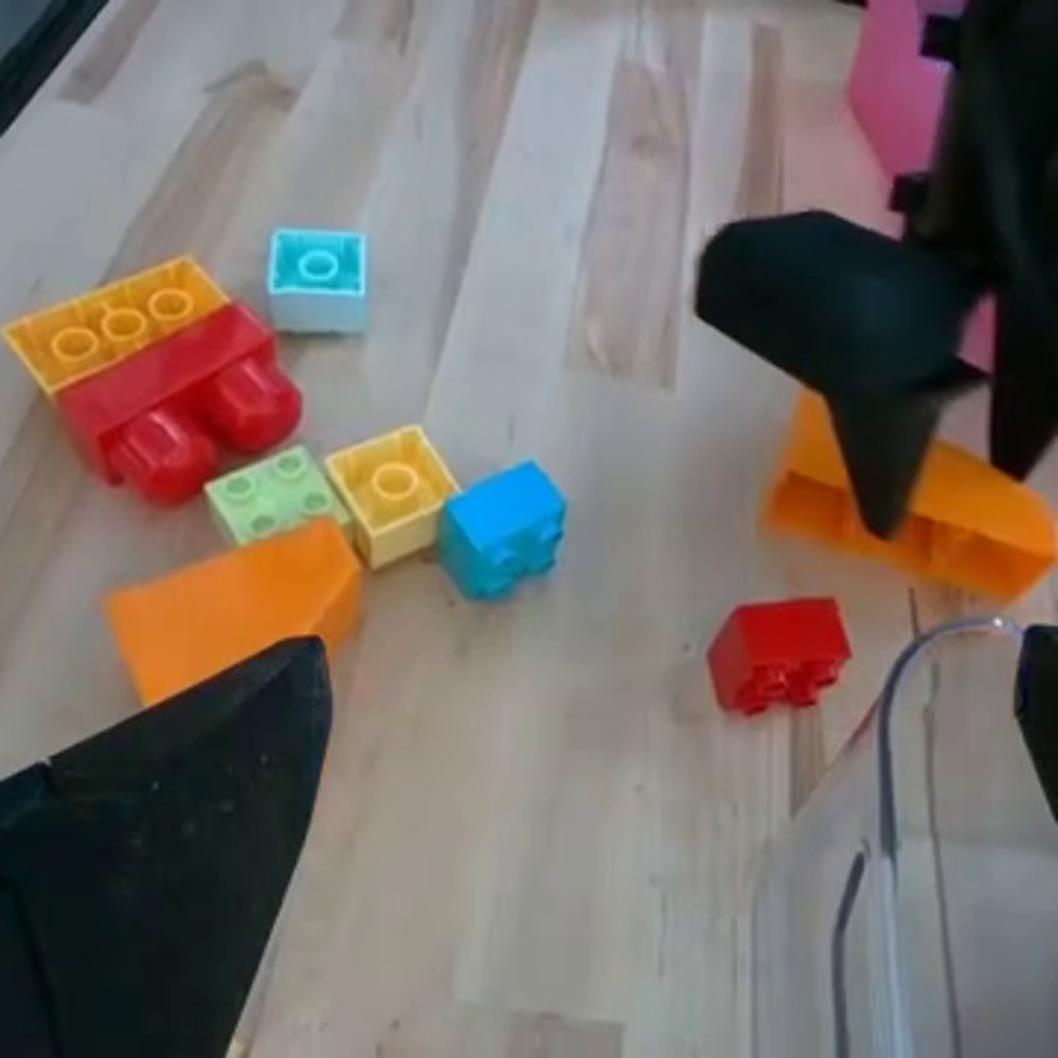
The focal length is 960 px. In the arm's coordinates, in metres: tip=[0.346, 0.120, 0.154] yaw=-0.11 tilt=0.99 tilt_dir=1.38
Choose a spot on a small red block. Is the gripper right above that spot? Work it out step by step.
Small red block: pixel (783, 653)
Going straight down, the gripper lands at: (569, 976)
Offset right in the picture ≈ 0.057 m
Offset up in the picture ≈ 0.080 m
Picture right, in the arm's axes = (cos(yaw), sin(yaw)) = (cos(-0.11), sin(-0.11)) = (0.994, -0.110)
Picture up, in the arm's axes = (-sin(yaw), cos(yaw)) = (0.110, 0.994)
Move = offset right × picture right + offset up × picture up = 0.057 × (0.994, -0.110) + 0.080 × (0.110, 0.994) = (0.065, 0.073) m
Goal = tip + move = (0.346, 0.120) + (0.065, 0.073) = (0.411, 0.193) m
Length of the move = √(0.065² + 0.073²) = 0.098 m
Lined up (within 0.02 m)? 0.098 ≥ 0.02, so no
